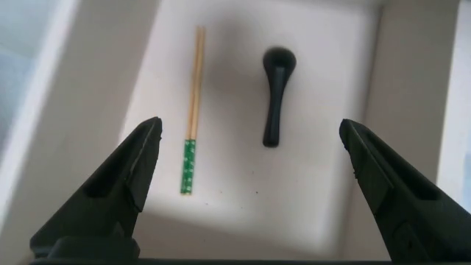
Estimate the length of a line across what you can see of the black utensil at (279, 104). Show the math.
Real size ≈ 13.6 cm
Edges: (279, 140), (280, 47)
Size in the image = √((280 − 279)² + (140 − 47)²) = 93 px
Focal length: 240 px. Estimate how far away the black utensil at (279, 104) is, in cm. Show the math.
Distance = focal length × real size ÷ size in the image = 240 × 13.6 ÷ 93 = 35.1 cm
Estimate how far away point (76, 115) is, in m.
0.24
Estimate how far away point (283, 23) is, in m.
0.36
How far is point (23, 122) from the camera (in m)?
0.20
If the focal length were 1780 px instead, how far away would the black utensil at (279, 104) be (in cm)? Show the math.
Distance = focal length × real size ÷ size in the image = 1780 × 13.6 ÷ 93 = 260.3 cm
